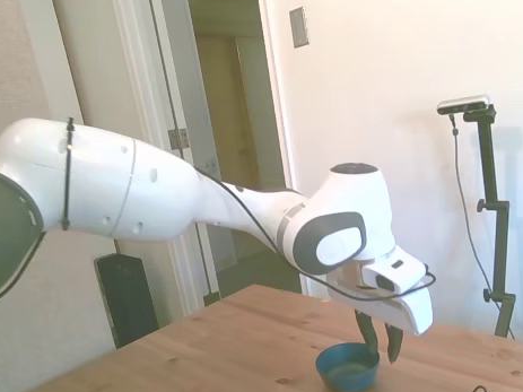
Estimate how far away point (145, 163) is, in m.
0.440
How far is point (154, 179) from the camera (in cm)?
44.1
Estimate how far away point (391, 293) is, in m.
0.640
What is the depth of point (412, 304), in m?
0.628
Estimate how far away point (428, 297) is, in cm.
64.8
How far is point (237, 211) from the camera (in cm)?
62.9
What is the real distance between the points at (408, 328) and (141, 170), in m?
0.433
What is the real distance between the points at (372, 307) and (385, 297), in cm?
4.3
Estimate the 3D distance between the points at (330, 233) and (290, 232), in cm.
5.2
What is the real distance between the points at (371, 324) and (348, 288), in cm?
8.0
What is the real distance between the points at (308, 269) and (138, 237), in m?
0.218
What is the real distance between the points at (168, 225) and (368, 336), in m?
0.428
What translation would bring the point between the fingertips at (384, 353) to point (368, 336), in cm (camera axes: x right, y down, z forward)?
-2.8, -3.1, -0.7
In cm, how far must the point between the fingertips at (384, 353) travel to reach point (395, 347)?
4.4
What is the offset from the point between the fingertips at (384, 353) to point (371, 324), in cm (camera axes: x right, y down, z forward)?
-2.5, -5.2, -1.2
